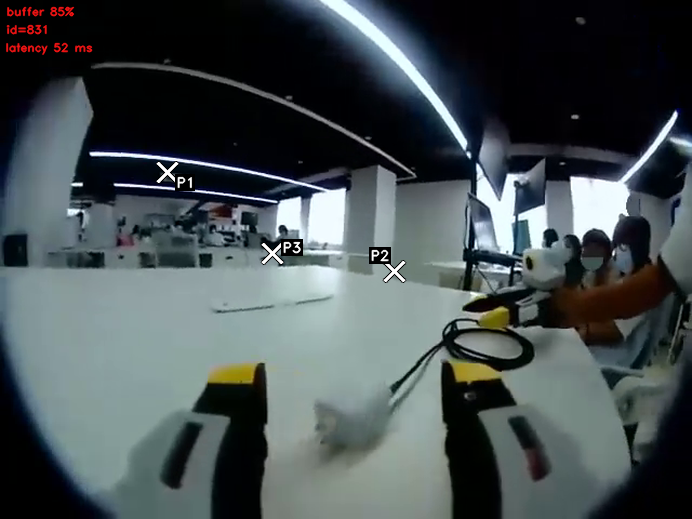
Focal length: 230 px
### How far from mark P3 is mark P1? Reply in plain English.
The estimated distance from mark P3 to mark P1 is 4.24 m.

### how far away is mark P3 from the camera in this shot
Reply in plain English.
The camera is separated from mark P3 by 2.91 m.

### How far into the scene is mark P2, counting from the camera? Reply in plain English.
The depth at mark P2 is 5.33 m.

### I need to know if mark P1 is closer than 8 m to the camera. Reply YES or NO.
YES

